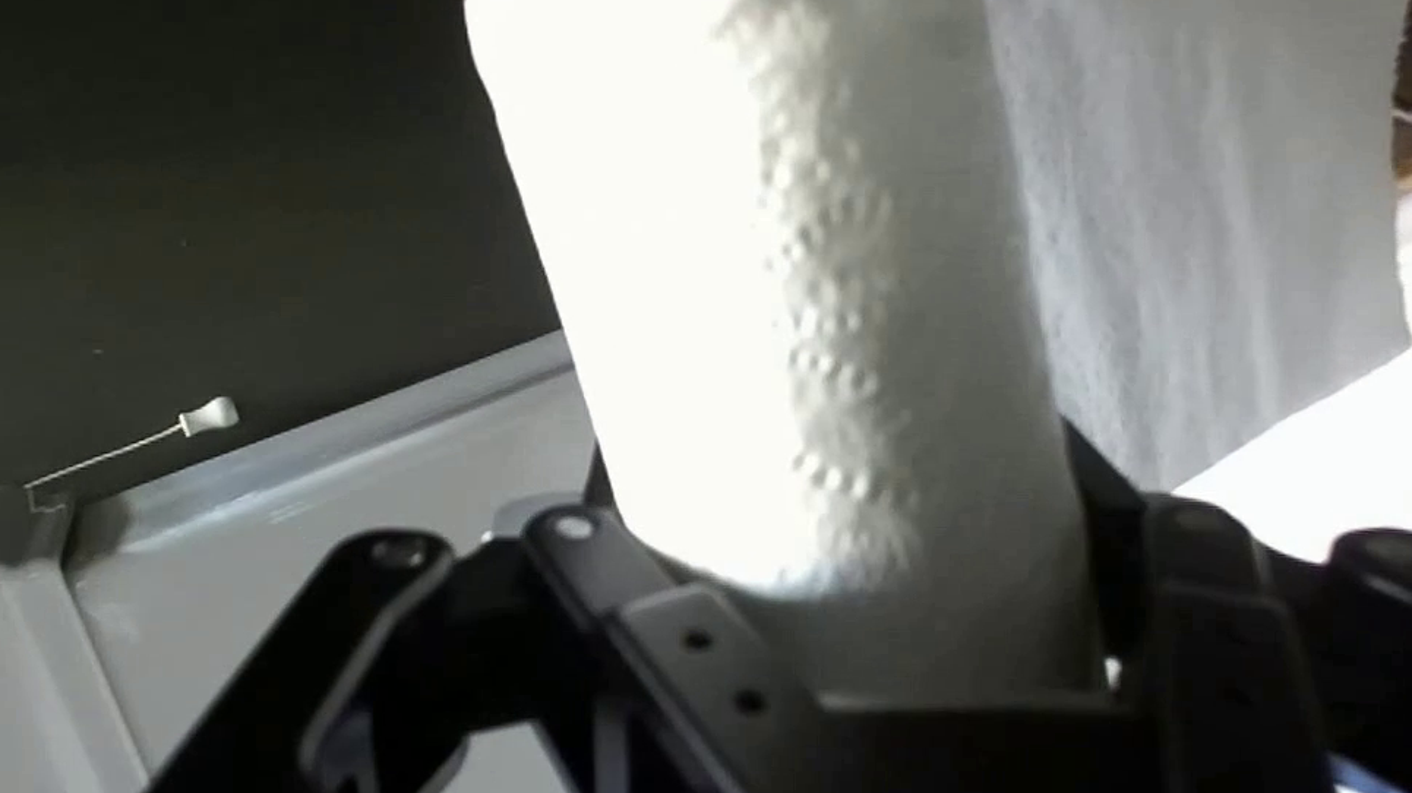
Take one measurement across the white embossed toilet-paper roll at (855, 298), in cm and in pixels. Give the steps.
Physical size ~ 5.6 cm
Opposite edges: (573, 349), (1028, 267)
Size in the image = sqrt((1028 - 573)**2 + (349 - 267)**2) = 462 px
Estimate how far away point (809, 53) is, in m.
0.110
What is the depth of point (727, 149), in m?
0.114
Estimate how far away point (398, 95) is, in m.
0.588
